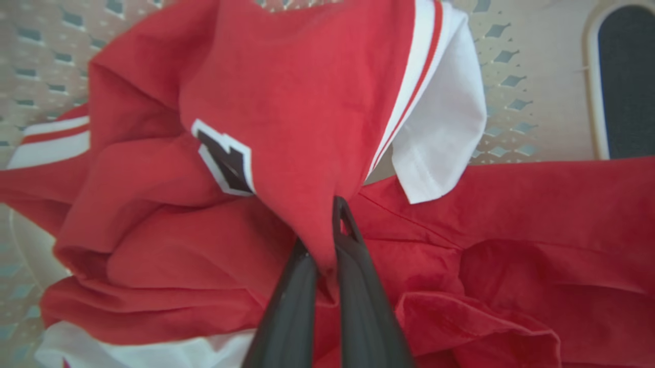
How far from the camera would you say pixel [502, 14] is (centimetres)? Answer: ~10.9 cm
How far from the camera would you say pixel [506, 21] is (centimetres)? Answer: ~11.0 cm
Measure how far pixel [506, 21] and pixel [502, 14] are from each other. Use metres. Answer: ~0.004 m
